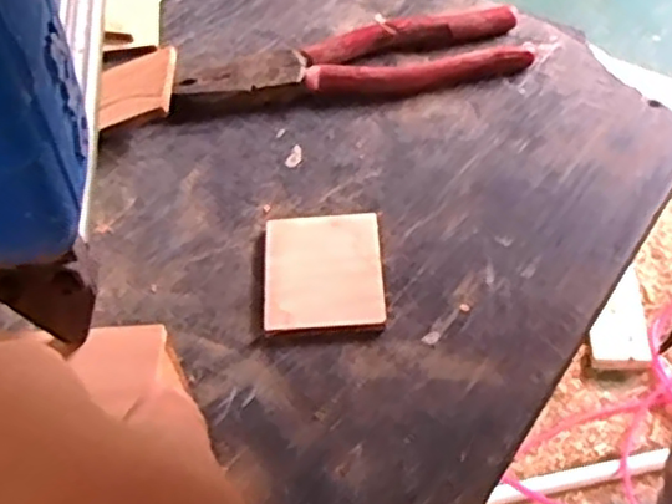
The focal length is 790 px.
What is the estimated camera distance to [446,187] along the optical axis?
1.230ft

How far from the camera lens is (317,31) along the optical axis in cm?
46.3

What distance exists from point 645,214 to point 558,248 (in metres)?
0.05

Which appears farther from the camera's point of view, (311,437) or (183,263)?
(183,263)

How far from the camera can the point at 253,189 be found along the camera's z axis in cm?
38.3

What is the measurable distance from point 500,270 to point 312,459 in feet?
0.38

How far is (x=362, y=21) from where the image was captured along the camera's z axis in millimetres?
469

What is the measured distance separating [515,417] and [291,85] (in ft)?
0.70

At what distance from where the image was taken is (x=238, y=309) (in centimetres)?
33.8

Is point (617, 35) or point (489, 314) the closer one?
point (489, 314)

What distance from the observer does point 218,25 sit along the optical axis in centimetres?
47.3

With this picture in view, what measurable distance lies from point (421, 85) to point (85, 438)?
1.013 feet

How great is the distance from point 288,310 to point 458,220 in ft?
0.30

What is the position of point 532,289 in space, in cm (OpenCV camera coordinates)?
(8.3, 1.6, 33.2)

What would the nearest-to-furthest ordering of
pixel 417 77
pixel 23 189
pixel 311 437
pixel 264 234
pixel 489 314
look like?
1. pixel 23 189
2. pixel 311 437
3. pixel 489 314
4. pixel 264 234
5. pixel 417 77

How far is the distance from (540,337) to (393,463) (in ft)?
0.27

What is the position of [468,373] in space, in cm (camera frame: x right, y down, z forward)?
(5.2, 4.8, 30.9)

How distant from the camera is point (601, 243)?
13.66 inches

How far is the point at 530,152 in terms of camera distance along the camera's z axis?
1.268ft

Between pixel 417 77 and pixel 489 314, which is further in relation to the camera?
pixel 417 77

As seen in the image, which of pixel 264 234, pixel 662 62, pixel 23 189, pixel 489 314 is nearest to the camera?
pixel 23 189

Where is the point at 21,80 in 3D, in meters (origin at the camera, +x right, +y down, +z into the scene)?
(-0.059, -0.032, 0.151)

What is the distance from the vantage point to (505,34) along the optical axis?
1.467 feet
